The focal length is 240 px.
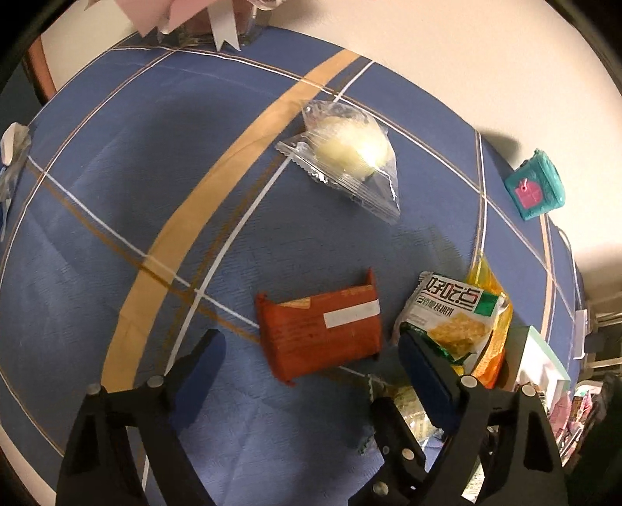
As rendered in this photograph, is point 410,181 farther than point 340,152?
Yes

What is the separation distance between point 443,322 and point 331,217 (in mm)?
103

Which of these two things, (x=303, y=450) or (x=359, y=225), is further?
(x=359, y=225)

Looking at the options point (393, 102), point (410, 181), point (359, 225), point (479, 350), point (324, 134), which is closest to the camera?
point (479, 350)

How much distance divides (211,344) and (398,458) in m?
0.10

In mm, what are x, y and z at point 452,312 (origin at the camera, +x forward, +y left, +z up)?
(132, -91, -29)

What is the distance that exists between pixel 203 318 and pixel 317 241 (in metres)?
0.09

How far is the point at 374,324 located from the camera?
0.424ft

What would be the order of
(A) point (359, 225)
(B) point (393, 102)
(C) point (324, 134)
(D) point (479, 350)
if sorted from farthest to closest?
(B) point (393, 102) → (A) point (359, 225) → (C) point (324, 134) → (D) point (479, 350)

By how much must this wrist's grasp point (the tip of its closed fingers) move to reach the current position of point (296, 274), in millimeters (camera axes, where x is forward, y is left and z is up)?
(19, 8, 30)

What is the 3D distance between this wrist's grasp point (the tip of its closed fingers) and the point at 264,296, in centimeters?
3.4

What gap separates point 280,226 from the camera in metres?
0.15

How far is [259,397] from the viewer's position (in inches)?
5.00

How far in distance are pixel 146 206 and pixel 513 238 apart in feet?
1.27

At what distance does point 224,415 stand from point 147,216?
0.14 m

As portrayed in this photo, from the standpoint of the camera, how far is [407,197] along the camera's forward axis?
0.18m

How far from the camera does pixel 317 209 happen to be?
16.3cm

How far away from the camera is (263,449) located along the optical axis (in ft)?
0.39

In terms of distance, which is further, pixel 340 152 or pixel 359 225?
pixel 359 225

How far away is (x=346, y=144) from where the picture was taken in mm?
140

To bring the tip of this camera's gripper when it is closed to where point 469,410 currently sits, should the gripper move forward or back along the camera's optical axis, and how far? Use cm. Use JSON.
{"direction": "back", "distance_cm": 8.0}

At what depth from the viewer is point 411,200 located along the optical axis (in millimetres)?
186

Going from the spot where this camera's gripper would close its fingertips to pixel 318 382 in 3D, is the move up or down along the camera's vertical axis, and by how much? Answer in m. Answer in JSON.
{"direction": "down", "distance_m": 0.037}

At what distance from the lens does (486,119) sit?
0.24 m

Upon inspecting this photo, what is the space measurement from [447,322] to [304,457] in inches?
5.05

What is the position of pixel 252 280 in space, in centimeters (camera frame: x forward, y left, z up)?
(14.2, 3.5, -0.8)

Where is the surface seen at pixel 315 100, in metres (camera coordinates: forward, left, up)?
(0.190, -0.005, 0.161)
